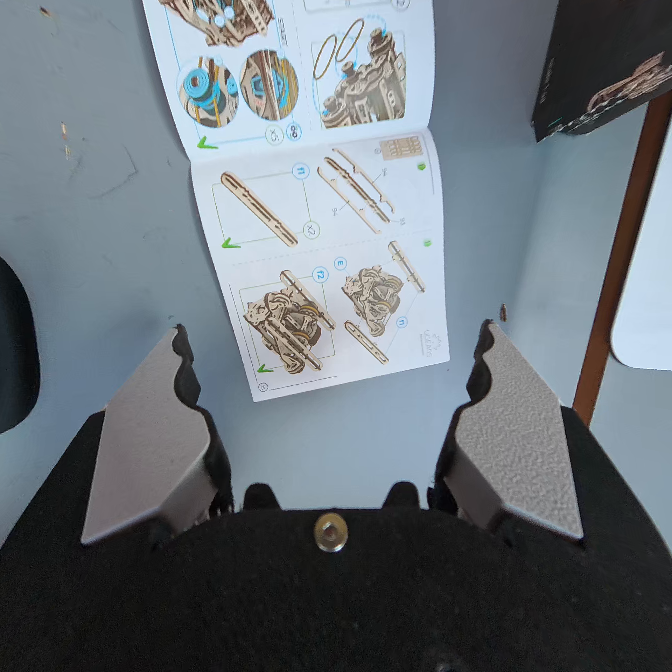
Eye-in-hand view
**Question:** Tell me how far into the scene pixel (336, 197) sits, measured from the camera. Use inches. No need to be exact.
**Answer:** 7 in.

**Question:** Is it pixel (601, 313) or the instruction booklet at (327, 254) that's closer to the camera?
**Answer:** The instruction booklet at (327, 254).

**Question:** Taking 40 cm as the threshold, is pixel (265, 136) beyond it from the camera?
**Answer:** No.

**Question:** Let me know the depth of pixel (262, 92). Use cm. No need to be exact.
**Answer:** 15 cm.

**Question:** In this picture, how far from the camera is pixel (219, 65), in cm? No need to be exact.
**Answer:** 14 cm.

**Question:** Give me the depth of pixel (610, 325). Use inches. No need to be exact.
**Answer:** 8 in.

